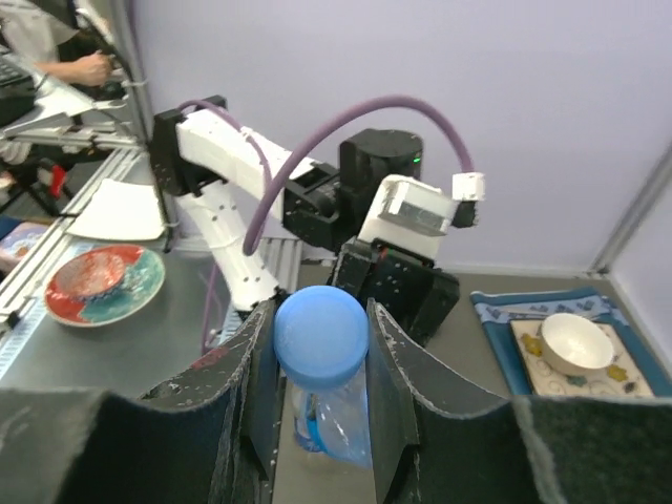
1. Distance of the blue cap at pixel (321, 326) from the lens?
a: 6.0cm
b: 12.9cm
b
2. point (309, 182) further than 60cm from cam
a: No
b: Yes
a
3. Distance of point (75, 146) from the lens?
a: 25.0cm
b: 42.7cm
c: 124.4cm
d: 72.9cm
c
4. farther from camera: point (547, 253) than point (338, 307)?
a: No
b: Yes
b
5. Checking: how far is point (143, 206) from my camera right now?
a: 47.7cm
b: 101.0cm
b
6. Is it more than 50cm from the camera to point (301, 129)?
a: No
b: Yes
b
